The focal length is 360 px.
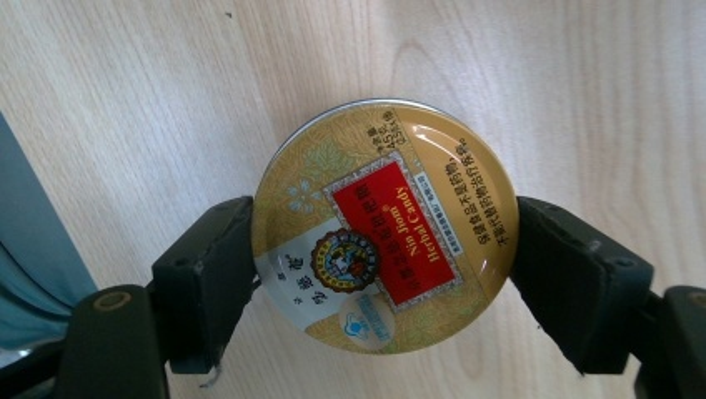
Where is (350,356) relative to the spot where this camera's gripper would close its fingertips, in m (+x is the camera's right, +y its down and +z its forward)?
(-0.010, 0.053, 0.024)

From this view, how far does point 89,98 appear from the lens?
0.110 metres

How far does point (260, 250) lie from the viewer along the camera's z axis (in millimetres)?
90

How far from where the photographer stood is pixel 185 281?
6.5 cm

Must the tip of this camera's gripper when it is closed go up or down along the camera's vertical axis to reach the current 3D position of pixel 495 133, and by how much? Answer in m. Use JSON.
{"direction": "up", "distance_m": 0.027}

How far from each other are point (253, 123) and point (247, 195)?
2.3cm

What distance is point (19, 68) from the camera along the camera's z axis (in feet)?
0.352

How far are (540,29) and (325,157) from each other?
0.077 meters

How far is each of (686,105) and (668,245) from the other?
0.047 m

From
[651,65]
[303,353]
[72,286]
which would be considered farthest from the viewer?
[72,286]

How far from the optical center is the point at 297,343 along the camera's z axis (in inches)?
5.28

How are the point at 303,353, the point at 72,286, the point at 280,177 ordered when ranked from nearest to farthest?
1. the point at 280,177
2. the point at 303,353
3. the point at 72,286

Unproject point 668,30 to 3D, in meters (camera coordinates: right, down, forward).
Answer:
(0.093, -0.050, 0.106)

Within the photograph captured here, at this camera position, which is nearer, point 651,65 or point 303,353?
point 651,65

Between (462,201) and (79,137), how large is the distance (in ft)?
0.383

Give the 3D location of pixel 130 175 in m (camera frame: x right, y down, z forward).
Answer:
(-0.072, -0.008, 0.116)

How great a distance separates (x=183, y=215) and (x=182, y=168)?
0.016 meters

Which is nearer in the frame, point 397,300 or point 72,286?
point 397,300

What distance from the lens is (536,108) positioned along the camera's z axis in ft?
0.367

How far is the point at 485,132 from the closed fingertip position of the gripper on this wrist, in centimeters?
4.3

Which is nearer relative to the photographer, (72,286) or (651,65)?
(651,65)

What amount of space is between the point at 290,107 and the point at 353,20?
31 mm

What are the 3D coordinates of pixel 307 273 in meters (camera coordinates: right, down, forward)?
(-0.011, 0.018, 0.090)

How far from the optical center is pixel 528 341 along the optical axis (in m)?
0.135

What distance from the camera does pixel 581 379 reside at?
141 mm

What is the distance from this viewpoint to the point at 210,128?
11.3 cm

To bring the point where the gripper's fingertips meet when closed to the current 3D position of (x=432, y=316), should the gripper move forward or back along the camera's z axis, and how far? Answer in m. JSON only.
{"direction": "back", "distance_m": 0.021}
